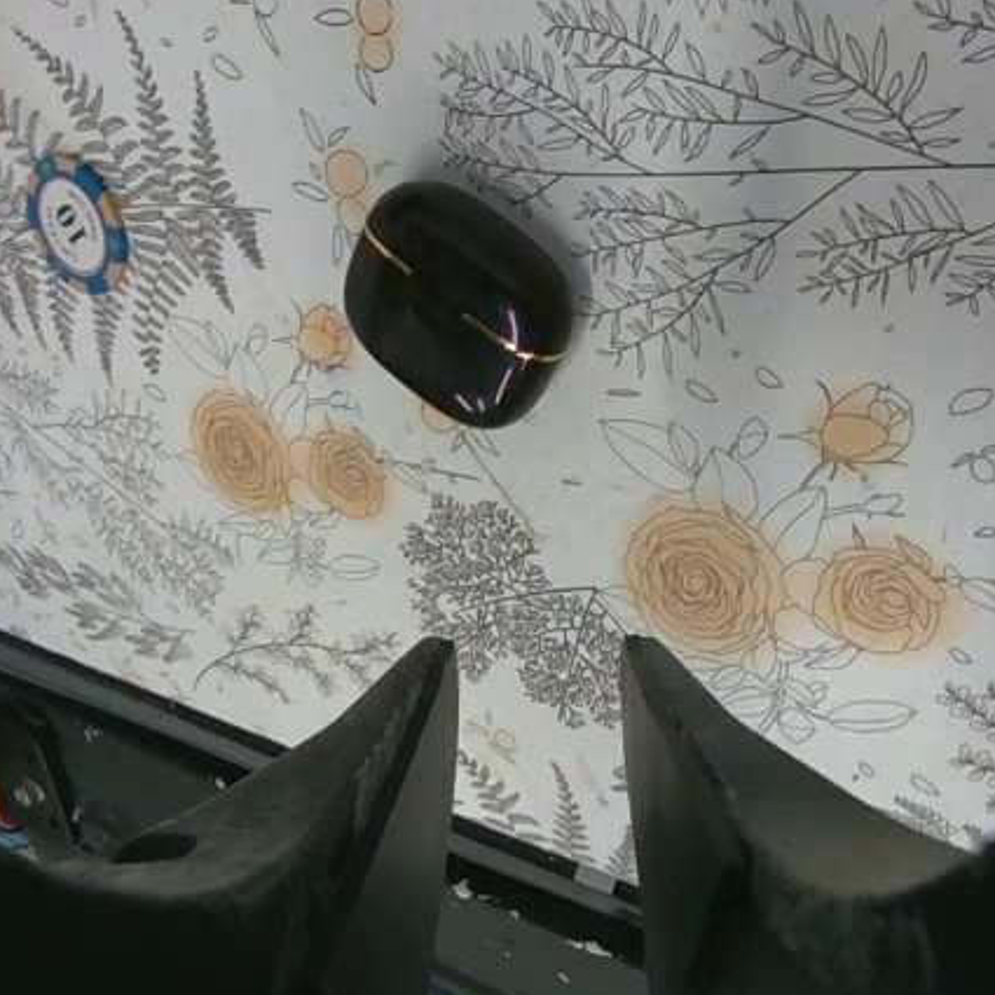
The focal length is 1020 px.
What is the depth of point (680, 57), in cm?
19.1
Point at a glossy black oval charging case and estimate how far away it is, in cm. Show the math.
Position in the image: (462, 314)
Edge pixels: (362, 233), (551, 374)
Size in pixels = √((551 - 362)² + (374 - 233)²) = 236 px
Actual size ≈ 5.1 cm
Depth = focal length × actual size / size in pixels = 1020 × 5.1 / 236 = 22.0 cm
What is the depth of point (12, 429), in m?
0.362
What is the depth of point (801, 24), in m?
0.178
